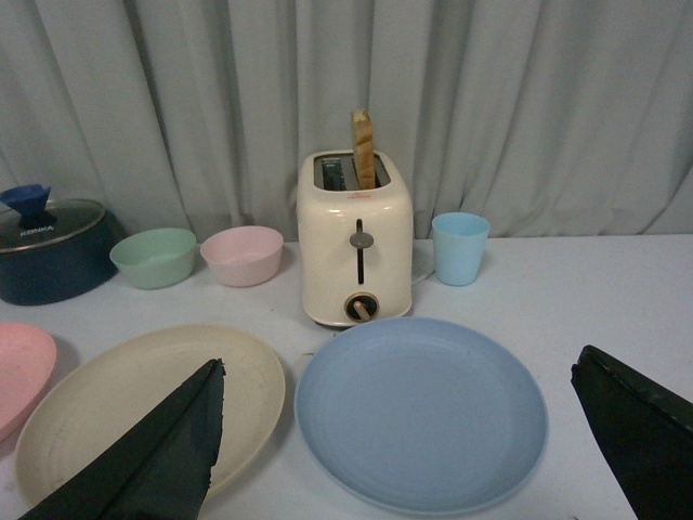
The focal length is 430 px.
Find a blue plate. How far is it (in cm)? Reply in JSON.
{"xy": [422, 416], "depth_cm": 40.6}
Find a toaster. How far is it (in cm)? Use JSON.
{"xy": [354, 230], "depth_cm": 45.2}
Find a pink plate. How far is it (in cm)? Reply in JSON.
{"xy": [27, 347], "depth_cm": 49.8}
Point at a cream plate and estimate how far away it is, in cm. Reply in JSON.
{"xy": [100, 401], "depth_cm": 41.9}
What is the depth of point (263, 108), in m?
0.582
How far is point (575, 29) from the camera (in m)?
0.544
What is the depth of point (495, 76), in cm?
55.8
